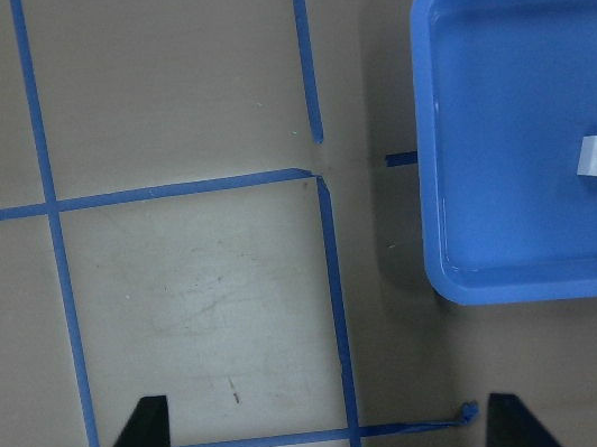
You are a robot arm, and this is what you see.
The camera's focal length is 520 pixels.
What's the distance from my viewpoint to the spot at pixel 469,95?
43.4 centimeters
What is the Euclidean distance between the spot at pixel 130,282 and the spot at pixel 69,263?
5.9 centimeters
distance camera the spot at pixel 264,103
44.4 centimeters
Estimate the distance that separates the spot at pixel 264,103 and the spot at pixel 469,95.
17.3 centimeters
